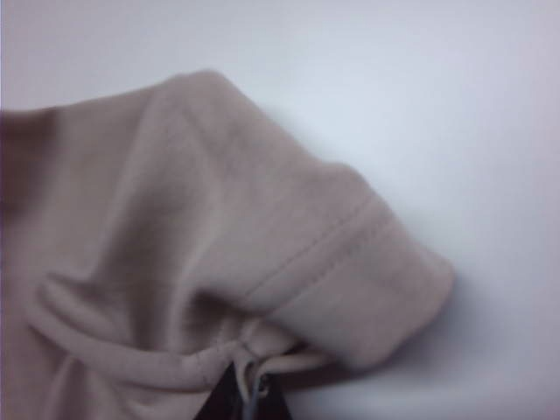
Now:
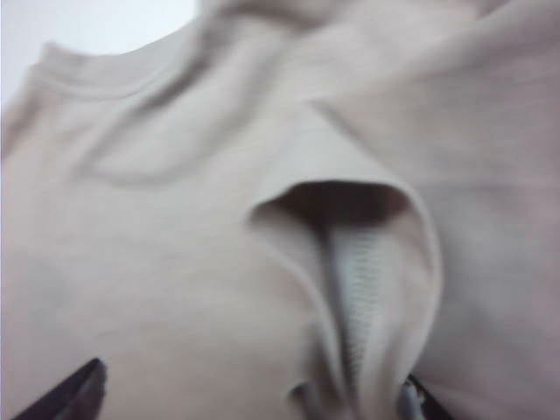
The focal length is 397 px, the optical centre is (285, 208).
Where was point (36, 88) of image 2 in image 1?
out of view
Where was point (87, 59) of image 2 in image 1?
out of view
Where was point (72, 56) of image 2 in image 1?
out of view
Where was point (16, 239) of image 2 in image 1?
out of view
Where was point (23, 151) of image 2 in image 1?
out of view
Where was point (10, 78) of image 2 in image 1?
out of view
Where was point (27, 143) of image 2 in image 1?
out of view
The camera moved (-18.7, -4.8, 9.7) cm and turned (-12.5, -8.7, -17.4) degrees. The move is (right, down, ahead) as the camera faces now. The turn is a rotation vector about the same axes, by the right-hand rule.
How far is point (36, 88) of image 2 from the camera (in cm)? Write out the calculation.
In image 1: out of view, so can't triangulate
Depth: about 31.5 cm
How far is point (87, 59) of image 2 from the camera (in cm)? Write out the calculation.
In image 1: out of view, so can't triangulate
Depth: about 26.9 cm
